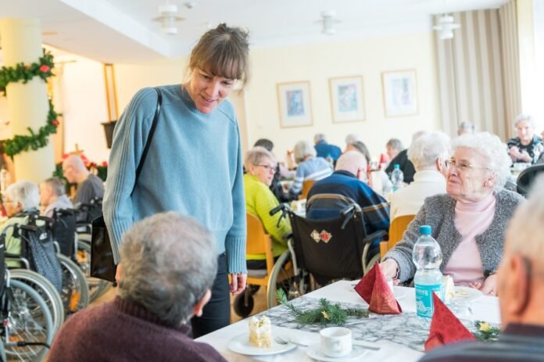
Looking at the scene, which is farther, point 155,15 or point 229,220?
point 155,15

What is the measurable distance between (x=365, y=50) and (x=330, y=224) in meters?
8.59

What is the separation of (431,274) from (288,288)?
252cm

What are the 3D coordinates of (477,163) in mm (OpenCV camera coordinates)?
(830, -69, 2680)

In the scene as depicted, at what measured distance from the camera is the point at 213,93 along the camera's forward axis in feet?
6.73

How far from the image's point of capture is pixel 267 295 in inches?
161

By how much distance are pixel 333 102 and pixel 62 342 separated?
1103 centimetres

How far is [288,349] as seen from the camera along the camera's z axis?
165cm

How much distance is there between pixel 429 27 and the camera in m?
11.8

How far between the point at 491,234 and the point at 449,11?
32.2 feet

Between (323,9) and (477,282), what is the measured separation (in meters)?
8.30

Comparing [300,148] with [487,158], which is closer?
[487,158]

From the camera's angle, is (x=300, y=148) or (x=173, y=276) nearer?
(x=173, y=276)

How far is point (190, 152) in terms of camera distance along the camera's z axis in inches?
82.4

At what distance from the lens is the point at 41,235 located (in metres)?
4.42

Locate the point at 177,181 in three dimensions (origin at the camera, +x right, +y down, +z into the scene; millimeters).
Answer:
(-292, 2, 2059)

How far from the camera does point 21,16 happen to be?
723 cm

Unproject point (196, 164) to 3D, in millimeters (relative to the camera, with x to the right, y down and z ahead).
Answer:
(-239, -52, 2109)

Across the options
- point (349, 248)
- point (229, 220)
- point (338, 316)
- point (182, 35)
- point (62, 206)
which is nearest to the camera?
point (338, 316)

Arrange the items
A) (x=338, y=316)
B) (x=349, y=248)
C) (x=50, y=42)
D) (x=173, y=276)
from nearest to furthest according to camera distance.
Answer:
(x=173, y=276) → (x=338, y=316) → (x=349, y=248) → (x=50, y=42)

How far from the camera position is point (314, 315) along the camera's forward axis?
1890 millimetres

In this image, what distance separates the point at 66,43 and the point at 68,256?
5020 mm

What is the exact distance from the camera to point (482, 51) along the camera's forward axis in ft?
38.8
